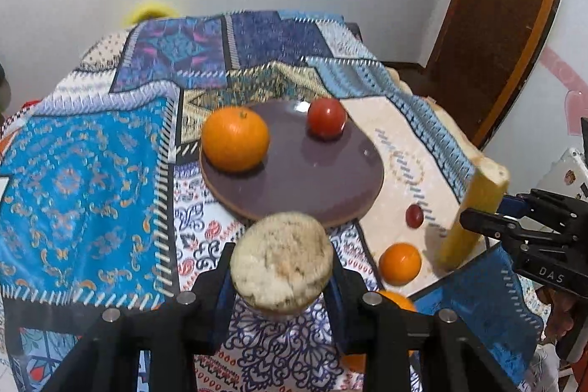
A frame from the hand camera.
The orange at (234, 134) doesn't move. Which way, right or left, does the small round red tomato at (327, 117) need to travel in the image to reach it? left
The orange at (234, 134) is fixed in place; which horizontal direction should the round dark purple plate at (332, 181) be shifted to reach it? left
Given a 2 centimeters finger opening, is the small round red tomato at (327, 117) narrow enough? no
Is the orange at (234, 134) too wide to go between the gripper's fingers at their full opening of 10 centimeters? no
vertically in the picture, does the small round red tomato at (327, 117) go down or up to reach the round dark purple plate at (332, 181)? down
